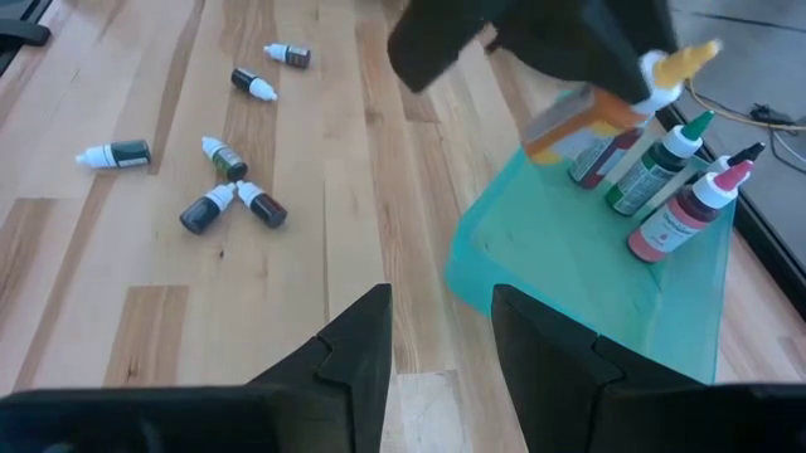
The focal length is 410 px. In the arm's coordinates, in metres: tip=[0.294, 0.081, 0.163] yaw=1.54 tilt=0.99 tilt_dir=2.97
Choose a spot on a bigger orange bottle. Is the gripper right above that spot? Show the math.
Bigger orange bottle: pixel (588, 117)
Going straight down, the gripper lands at: (356, 423)
Offset right in the picture: about 0.100 m
Offset up in the picture: about 0.134 m
Picture right, in the arm's axes = (cos(yaw), sin(yaw)) = (cos(1.54), sin(1.54)) = (0.031, 1.000)
Picture up, in the arm's axes = (-sin(yaw), cos(yaw)) = (-1.000, 0.031)
Move = offset right * picture right + offset up * picture up = 0.100 * (0.031, 1.000) + 0.134 * (-1.000, 0.031) = (-0.131, 0.104) m
Goal = tip + move = (0.294, 0.081) + (-0.131, 0.104) = (0.163, 0.185) m
Length of the move = sqrt((-0.131)^2 + 0.104^2) = 0.167 m
Lined up (within 0.02 m)? 0.167 >= 0.02, so no
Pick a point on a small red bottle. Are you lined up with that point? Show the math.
Small red bottle: pixel (684, 215)
Going straight down, the gripper lands at: (356, 423)
Offset right in the picture: about 0.253 m
Offset up in the picture: about 0.158 m
Picture right, in the arm's axes = (cos(yaw), sin(yaw)) = (cos(1.54), sin(1.54)) = (0.031, 1.000)
Picture up, in the arm's axes = (-sin(yaw), cos(yaw)) = (-1.000, 0.031)
Move = offset right * picture right + offset up * picture up = 0.253 * (0.031, 1.000) + 0.158 * (-1.000, 0.031) = (-0.150, 0.258) m
Goal = tip + move = (0.294, 0.081) + (-0.150, 0.258) = (0.144, 0.339) m
Length of the move = sqrt((-0.150)^2 + 0.258^2) = 0.298 m
Lined up (within 0.02 m)? 0.298 >= 0.02, so no
